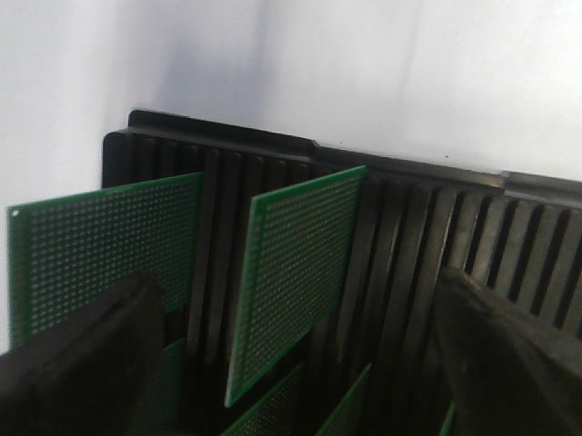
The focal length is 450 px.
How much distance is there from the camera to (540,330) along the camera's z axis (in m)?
0.081

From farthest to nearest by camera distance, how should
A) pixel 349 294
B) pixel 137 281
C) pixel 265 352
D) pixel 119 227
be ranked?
pixel 349 294 > pixel 119 227 > pixel 265 352 > pixel 137 281

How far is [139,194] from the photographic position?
0.160 meters

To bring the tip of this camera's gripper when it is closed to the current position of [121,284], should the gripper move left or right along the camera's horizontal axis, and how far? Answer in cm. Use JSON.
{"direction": "left", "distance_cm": 3.8}

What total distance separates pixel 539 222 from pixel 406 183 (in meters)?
0.050

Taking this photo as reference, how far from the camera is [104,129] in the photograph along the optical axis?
229 mm

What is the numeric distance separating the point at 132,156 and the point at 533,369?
0.163 m

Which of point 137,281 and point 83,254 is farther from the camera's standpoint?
point 83,254

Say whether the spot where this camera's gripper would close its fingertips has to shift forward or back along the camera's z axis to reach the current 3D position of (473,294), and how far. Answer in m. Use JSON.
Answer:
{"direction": "back", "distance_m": 0.020}

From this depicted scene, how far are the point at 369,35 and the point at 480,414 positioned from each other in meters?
0.166

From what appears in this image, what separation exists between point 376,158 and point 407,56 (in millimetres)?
51

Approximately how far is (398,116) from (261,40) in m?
0.074

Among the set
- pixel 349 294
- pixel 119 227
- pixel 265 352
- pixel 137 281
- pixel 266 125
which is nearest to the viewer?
pixel 137 281

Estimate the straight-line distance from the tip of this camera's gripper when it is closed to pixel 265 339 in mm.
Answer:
19

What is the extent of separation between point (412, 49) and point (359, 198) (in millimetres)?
77

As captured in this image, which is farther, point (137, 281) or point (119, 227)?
point (119, 227)

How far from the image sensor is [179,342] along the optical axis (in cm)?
19.9

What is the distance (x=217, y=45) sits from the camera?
0.216 meters

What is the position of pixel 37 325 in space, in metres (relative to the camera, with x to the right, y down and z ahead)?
(-0.077, 0.038, 0.137)

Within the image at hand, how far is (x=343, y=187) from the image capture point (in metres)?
0.161

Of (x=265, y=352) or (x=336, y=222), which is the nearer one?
(x=265, y=352)

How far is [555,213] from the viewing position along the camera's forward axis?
6.61 inches

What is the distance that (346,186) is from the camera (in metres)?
0.163

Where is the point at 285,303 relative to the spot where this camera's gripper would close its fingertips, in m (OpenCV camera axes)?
(-0.001, -0.001, 0.023)

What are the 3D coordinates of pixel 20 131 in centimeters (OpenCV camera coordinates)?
(-14.1, -3.6, 23.6)

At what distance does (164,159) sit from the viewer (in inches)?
7.35

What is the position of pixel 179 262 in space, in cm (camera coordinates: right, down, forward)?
(-4.6, 2.6, 18.6)
